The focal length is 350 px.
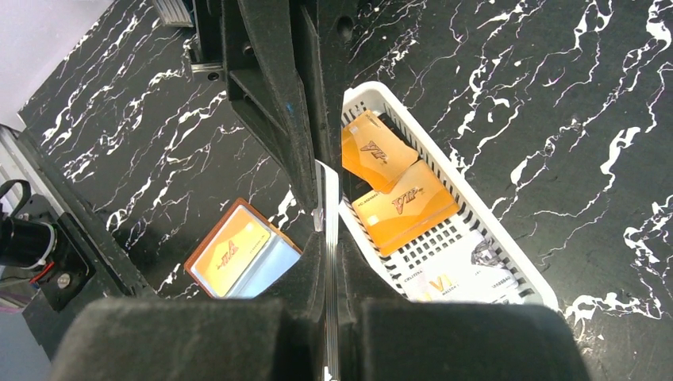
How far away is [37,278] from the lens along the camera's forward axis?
1.510 feet

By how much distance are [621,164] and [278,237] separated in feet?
1.08

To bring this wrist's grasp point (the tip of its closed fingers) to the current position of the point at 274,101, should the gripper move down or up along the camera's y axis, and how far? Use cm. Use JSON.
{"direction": "up", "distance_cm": 5.9}

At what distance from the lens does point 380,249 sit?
328 millimetres

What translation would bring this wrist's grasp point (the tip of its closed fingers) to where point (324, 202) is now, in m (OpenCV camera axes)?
(-0.004, -0.015, 0.005)

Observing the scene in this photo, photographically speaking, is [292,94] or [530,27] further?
[530,27]

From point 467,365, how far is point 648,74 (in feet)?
1.37

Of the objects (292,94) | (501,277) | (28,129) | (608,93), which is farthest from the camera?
(28,129)

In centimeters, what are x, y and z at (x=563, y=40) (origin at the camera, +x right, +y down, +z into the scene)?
(23.3, -15.8, 35.0)

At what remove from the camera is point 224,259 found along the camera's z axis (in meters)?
0.38

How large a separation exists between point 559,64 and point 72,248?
2.088 ft

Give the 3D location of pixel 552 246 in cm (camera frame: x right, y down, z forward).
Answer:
(18.7, 4.5, 29.6)

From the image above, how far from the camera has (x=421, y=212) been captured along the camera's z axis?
0.33 metres

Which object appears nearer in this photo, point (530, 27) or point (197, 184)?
point (530, 27)

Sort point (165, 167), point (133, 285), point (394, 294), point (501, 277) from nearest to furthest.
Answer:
point (394, 294) → point (501, 277) → point (133, 285) → point (165, 167)

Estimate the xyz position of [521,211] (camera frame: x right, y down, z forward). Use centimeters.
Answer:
(16.9, 1.6, 31.2)

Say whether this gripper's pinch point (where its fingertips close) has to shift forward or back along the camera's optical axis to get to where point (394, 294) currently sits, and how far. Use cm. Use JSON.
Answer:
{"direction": "back", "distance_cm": 6.9}

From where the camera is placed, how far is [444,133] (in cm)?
35.9

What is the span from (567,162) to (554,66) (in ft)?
0.35

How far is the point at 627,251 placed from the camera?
27.8cm

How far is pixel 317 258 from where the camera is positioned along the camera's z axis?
11.0cm

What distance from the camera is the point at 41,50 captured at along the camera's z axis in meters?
0.61

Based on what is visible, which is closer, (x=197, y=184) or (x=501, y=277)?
(x=501, y=277)

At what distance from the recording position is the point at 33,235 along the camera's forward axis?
1.461 ft

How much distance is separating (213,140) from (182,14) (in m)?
0.23

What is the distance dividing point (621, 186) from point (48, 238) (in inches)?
26.08

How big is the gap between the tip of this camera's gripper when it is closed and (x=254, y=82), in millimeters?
84
